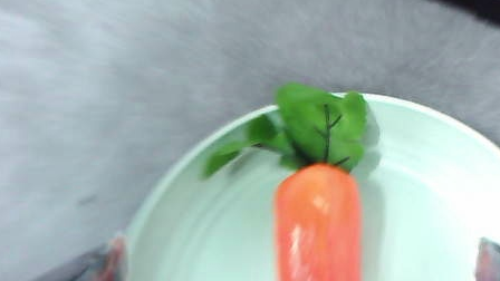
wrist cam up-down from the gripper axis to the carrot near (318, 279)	0.048 m down.
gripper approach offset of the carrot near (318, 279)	0.056 m.
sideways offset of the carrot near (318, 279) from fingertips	0.006 m right.
